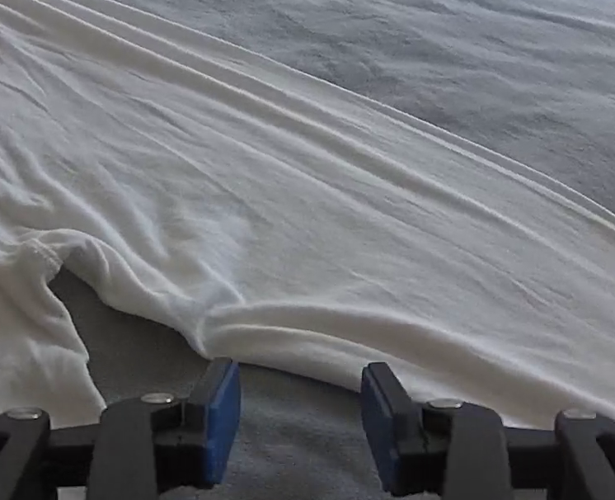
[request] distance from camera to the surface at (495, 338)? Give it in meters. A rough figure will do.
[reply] 0.21 m.
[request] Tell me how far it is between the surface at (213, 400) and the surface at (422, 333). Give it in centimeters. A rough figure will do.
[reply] 11 cm.
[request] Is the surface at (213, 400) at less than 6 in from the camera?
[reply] Yes.
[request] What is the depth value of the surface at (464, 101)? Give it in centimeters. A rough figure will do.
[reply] 32 cm.
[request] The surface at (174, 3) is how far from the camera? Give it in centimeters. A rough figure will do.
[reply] 35 cm.
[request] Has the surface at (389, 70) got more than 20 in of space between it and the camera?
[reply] No.
